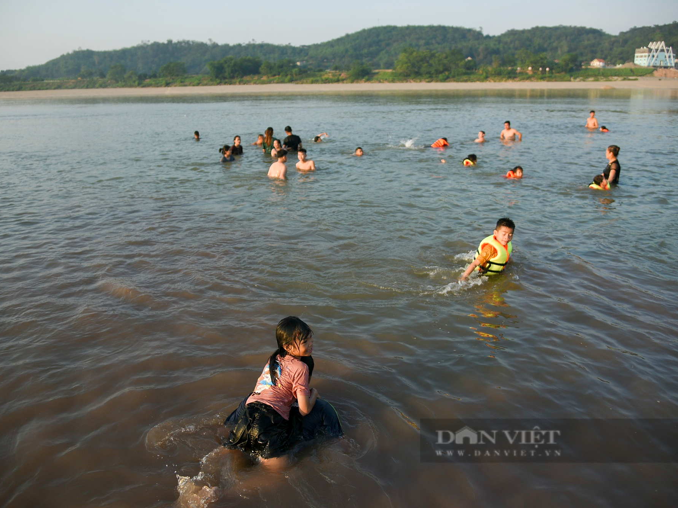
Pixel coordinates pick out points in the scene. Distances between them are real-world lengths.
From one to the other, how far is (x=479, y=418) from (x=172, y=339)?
11.9 ft

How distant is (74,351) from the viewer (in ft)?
17.1

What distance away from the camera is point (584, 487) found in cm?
356

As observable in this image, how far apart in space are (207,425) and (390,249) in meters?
4.99

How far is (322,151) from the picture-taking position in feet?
63.2

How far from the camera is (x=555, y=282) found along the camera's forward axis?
6.99 meters

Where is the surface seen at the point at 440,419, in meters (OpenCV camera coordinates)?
(0.96, 1.56, 4.24)

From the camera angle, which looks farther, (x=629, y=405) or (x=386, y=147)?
(x=386, y=147)

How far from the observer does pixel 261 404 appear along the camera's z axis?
3.53m

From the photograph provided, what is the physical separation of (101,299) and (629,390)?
22.0ft

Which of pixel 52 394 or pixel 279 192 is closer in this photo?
pixel 52 394

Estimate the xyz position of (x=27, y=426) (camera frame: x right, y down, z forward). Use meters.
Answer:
(-2.88, 1.60, 4.07)

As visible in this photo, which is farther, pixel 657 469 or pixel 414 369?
pixel 414 369

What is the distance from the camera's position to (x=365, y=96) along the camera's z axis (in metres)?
60.6

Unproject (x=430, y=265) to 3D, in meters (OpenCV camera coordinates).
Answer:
(1.54, 0.20, 7.60)

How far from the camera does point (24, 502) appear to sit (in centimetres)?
331

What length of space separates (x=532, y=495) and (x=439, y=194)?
9265 millimetres

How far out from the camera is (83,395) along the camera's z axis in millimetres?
4468

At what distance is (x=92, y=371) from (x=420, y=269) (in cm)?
491

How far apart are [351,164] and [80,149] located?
1335 cm

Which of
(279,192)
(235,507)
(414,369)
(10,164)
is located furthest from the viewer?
(10,164)

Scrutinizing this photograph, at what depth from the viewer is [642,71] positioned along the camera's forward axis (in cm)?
8097

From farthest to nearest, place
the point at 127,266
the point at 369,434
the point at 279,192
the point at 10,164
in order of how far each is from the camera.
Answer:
the point at 10,164, the point at 279,192, the point at 127,266, the point at 369,434
